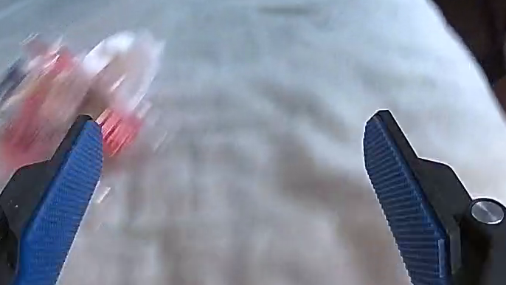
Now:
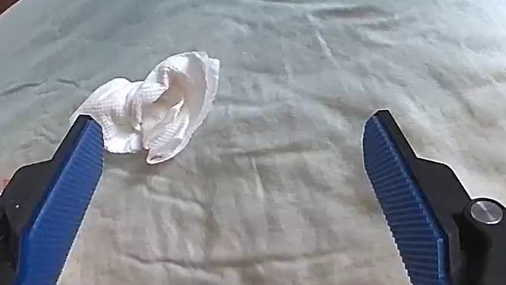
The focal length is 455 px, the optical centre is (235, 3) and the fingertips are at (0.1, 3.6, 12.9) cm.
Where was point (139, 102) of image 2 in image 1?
[81, 73]
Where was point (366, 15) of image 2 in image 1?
[306, 16]
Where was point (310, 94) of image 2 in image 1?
[244, 82]
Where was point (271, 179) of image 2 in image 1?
[200, 159]
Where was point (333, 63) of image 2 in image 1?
[268, 55]
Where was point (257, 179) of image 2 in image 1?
[186, 158]
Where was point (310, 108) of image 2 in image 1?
[242, 94]
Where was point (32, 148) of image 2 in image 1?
out of view
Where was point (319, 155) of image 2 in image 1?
[249, 139]
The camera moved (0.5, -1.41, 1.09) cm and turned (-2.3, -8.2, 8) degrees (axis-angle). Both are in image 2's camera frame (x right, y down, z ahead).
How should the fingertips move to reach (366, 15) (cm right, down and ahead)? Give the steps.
Same point in image 1: (306, 16)
Lens distortion: small
Corrected for the turn = (306, 16) rotated by (2.3, 8.2, -8) degrees = (374, -17)
Shift in y = -17 − 15 = -32 px
Pixels from centre = -17 − 3 = -20 px
Depth = (focal length × move down − pixels from centre × move ahead) / shift = (455 × (-1.41) − (-20) × 1.09) / (-32) = (-641.55 − (-21.8)) / (-32) = -619.75 / (-32) = 19.4 cm
Right of the camera ≈ 5.8 cm
Down from the camera ≈ 0.5 cm
Offset = (right, down, depth) − fingertips = (5.8, 0.5, 19.4) − (0.1, 3.6, 12.9) = (5.7, -3.1, 6.5) cm
Between the fingers? no
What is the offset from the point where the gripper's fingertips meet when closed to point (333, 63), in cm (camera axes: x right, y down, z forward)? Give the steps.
Same point in image 1: (268, 55)
Lens distortion: small
Corrected for the turn = (268, 55) rotated by (2.3, 8.2, -8) degrees = (340, 28)
Shift in y = 28 − 63 = -35 px
Pixels from centre = 28 − 3 = 25 px
Depth = (focal length × move down − pixels from centre × move ahead) / shift = (455 × (-1.41) − 25 × 1.09) / (-35) = (-641.55 − 27.25) / (-35) = -668.8 / (-35) = 19.1 cm
Right of the camera = (x − centre x) × depth / focal length = (333 − 235) × 19.1 / 455 = 4.1 cm
Down from the camera = (y − centre y) × depth / focal length = (63 − 3) × 19.1 / 455 = 2.5 cm
Offset = (right, down, depth) − fingertips = (4.1, 2.5, 19.1) − (0.1, 3.6, 12.9) = (4.0, -1.1, 6.2) cm
Between the fingers? no
